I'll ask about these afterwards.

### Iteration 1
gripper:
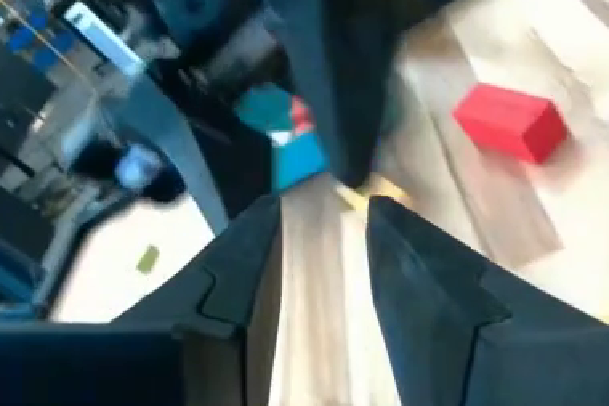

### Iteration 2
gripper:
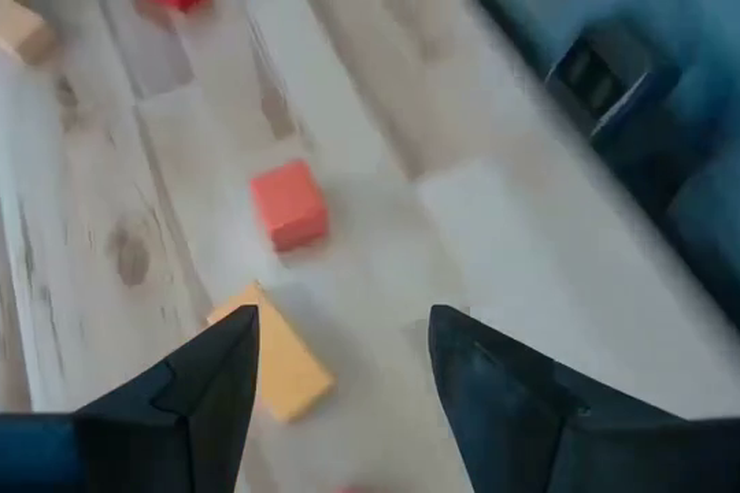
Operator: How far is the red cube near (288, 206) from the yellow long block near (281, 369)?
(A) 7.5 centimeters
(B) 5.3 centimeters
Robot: A
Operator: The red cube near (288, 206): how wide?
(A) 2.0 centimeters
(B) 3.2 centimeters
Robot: B
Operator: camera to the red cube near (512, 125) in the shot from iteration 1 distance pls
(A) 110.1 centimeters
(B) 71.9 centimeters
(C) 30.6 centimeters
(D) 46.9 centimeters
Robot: C

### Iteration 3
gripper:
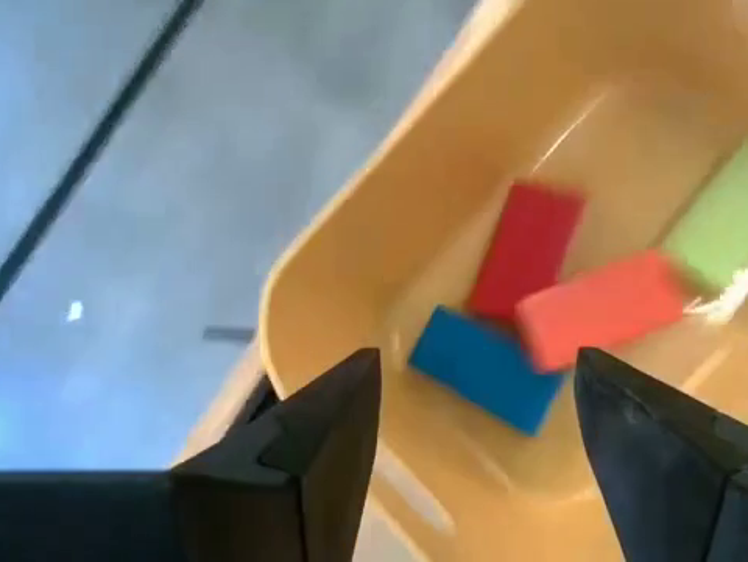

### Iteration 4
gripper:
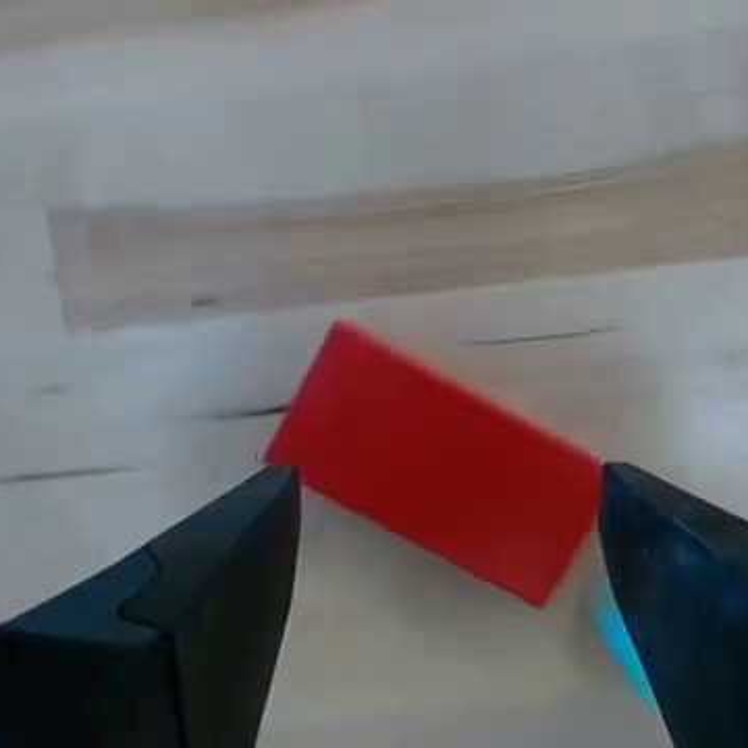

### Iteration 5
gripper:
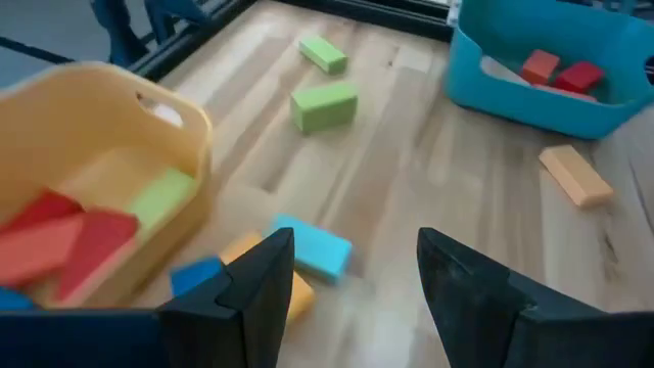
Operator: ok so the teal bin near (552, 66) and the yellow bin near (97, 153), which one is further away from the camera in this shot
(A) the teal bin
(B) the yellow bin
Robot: A
